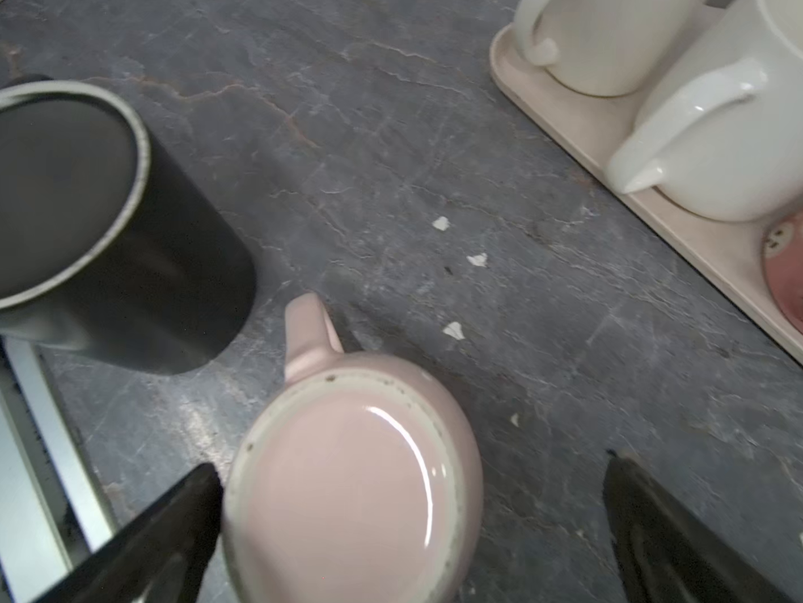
Trimming the image upward from its lower edge, which of the pink cartoon mug @ (350, 527) or the black mug @ (44, 231) is the last to be trimmed off?
=> the black mug
If this image were projected onto a thin screen and watched from in front of the screen, would the pink cartoon mug @ (350, 527) appear to the right or left of the black mug @ (44, 231)?
=> right
Which side should I shove the black mug @ (44, 231) from, right or left, so it slides out of the frame across the more distant side edge?
=> left
Compared with the pink cartoon mug @ (350, 527), does the black mug @ (44, 231) have more room between it and the photo's bottom edge?
=> yes
